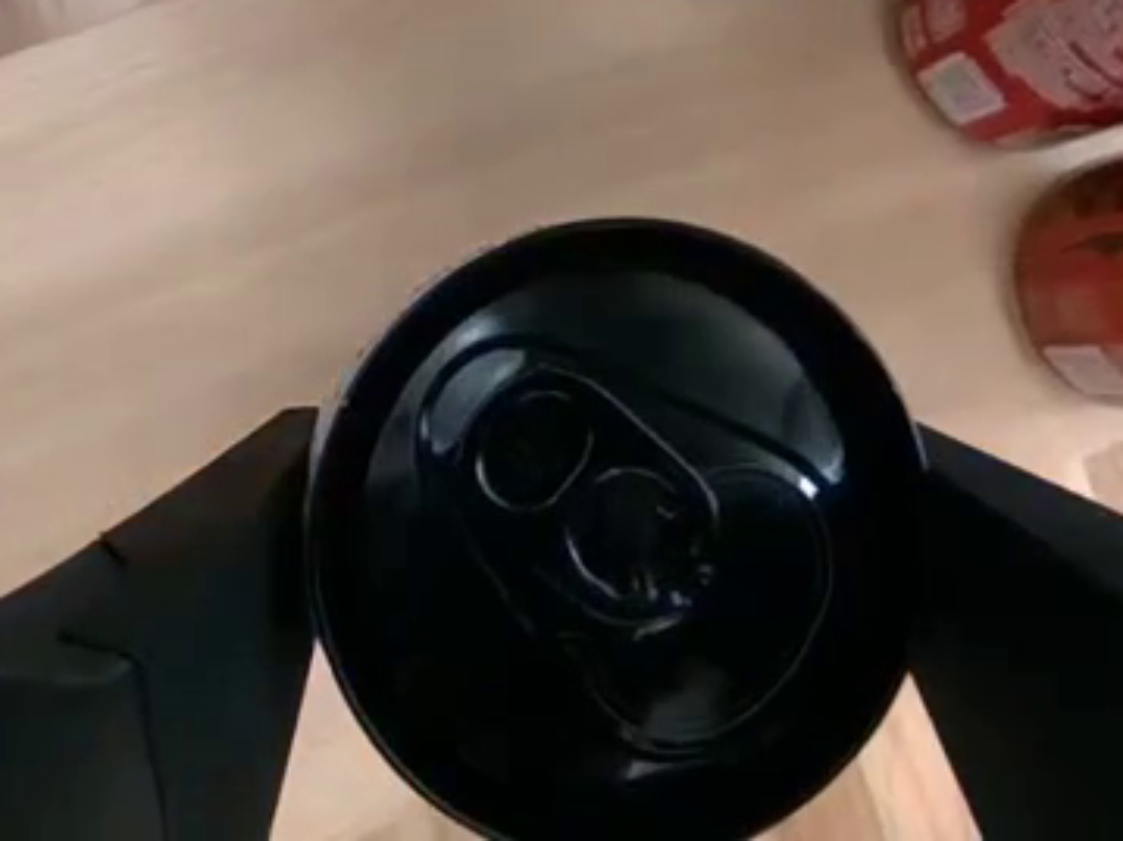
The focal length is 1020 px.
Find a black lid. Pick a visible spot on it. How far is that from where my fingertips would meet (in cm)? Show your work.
Where the fingertips would meet: pixel (625, 453), depth: about 10.9 cm
Black lid: pixel (620, 464), depth: about 8.6 cm
Ahead = object depth - fingertip depth = 8.6 - 10.9 = -2.3 cm
Right of the fingertips: about -0.3 cm
Down from the fingertips: about -0.3 cm
Total distance = sqrt(ahead^2 + right^2 + down^2) = sqrt((-2.3)^2 + (-0.3)^2 + (-0.3)^2) = 2.3 cm
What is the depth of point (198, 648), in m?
0.068
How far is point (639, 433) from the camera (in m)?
0.087
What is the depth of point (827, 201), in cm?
25.9
